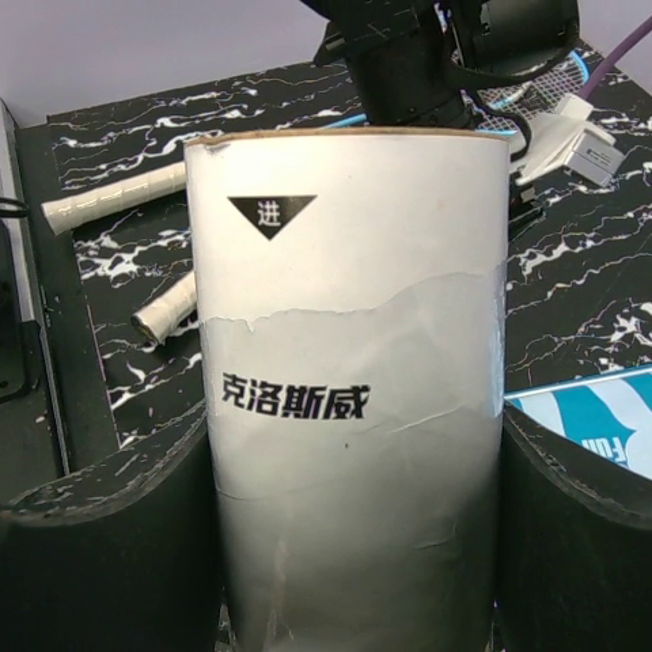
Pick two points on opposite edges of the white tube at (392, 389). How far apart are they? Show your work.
True size ≈ 5.4 cm
Edge pixels: (205, 389), (503, 389)
Apparent size = 503 - 205 = 298 px
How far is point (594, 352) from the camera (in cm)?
45.2
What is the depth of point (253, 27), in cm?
65.4
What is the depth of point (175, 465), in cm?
9.1
